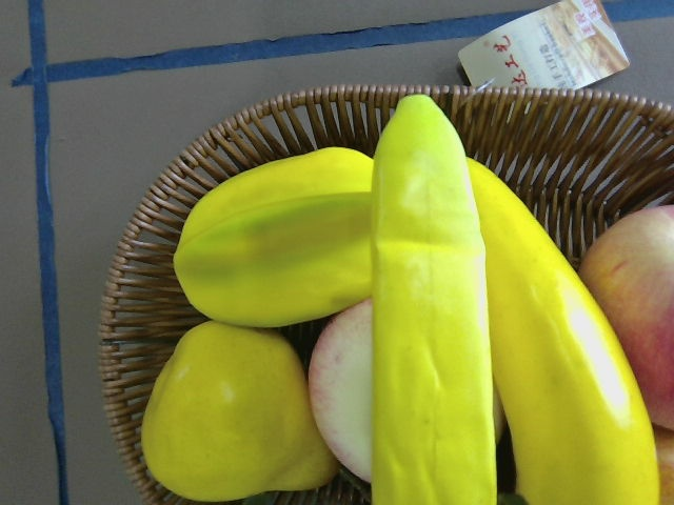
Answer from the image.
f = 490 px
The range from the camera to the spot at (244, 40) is 0.257 meters.
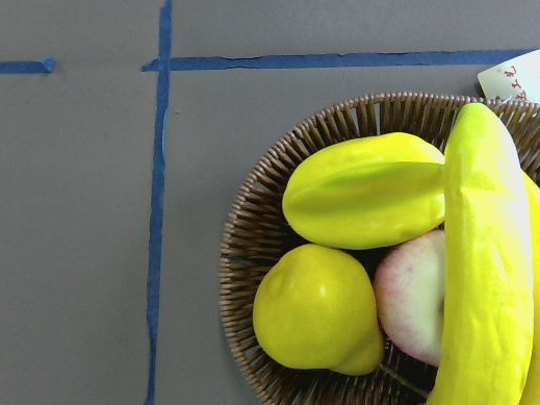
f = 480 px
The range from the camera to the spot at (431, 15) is 0.356 meters.
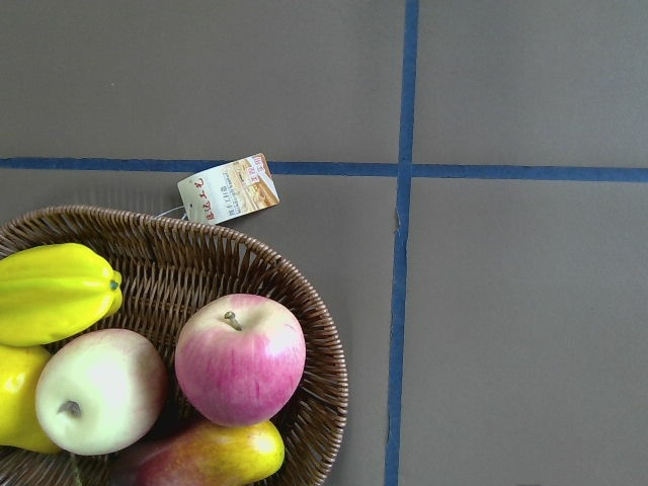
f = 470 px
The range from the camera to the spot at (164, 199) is 0.376 meters.
